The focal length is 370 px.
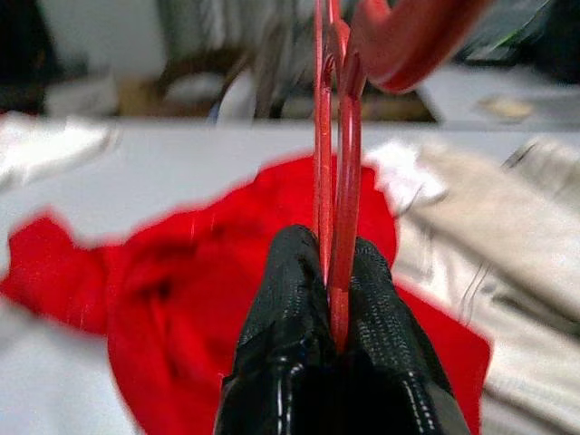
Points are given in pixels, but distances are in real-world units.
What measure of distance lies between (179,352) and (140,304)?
0.046 metres

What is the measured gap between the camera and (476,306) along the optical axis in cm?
25.2

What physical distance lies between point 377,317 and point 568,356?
229 millimetres

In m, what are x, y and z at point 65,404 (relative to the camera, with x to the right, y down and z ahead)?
(-0.144, 0.121, 0.230)

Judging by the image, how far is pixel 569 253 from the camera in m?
0.273

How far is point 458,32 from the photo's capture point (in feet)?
0.163

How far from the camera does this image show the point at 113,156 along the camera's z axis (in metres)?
0.645

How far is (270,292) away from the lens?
65 mm

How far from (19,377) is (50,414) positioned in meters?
0.046

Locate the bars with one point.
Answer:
(338, 181)

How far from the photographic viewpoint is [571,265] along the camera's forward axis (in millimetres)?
264

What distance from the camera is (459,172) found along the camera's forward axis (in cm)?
39.7

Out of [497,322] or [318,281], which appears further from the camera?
[497,322]

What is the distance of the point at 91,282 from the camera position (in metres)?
0.275

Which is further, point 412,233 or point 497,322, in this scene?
point 412,233

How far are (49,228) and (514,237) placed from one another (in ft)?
1.324

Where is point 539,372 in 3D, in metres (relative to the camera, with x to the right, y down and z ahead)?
(0.140, 0.088, 0.204)
